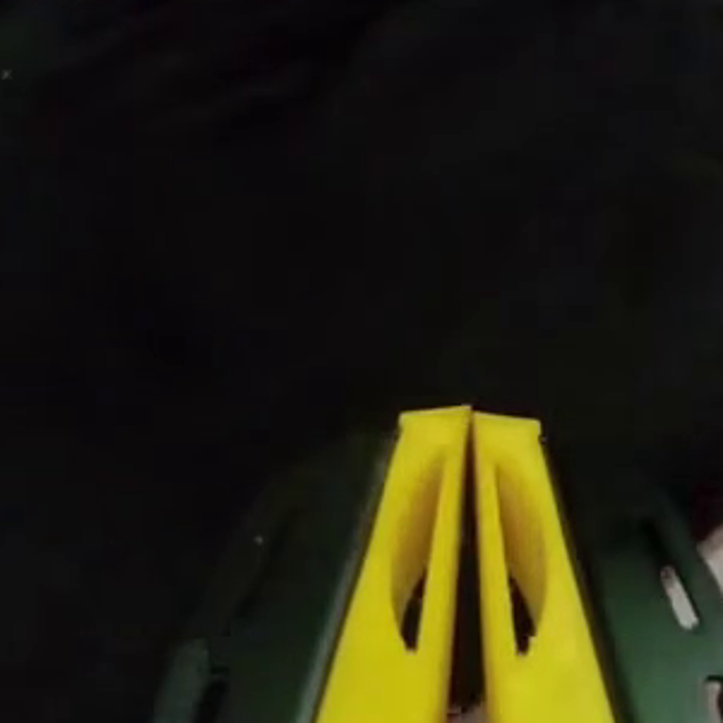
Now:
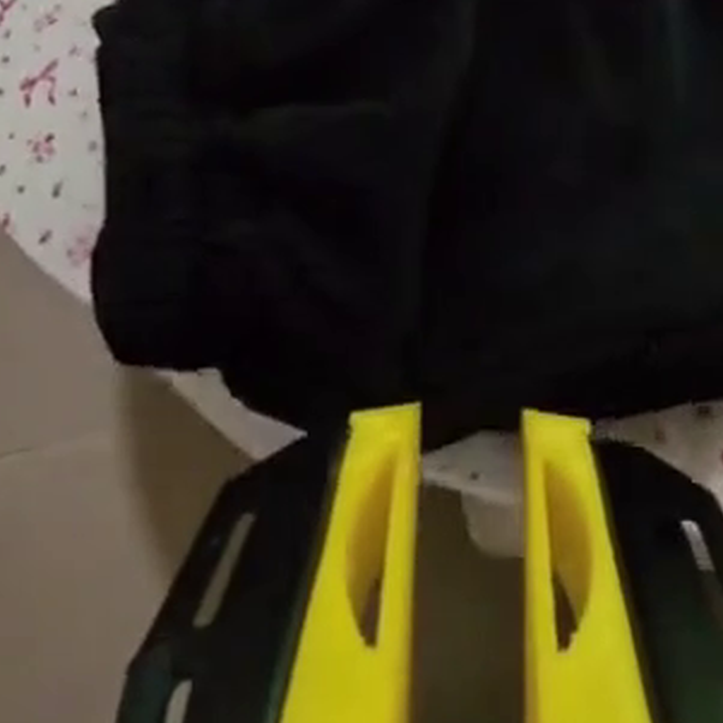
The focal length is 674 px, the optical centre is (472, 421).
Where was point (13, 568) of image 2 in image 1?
out of view
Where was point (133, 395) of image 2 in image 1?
hidden
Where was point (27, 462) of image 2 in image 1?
out of view
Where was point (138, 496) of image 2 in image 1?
out of view
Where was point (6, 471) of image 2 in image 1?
out of view
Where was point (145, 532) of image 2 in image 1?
out of view
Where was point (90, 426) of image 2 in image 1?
out of view
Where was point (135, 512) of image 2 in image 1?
out of view
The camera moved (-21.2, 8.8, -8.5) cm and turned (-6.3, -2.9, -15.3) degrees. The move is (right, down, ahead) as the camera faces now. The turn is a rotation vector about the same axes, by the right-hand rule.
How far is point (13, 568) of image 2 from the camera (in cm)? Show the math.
Match in image 1: out of view, so can't triangulate
Depth by eye ≈ 107.1 cm
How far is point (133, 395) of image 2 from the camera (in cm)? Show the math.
Match in image 1: hidden, so can't triangulate
Depth by eye ≈ 113.2 cm
